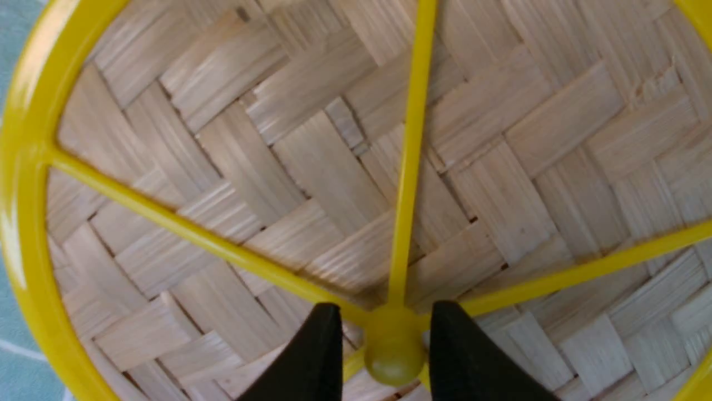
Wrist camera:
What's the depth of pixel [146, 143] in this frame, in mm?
116
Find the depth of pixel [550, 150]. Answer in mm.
114
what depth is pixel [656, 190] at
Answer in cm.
12.3
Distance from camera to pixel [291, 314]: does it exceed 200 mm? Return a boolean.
false
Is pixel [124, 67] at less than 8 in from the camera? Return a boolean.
true
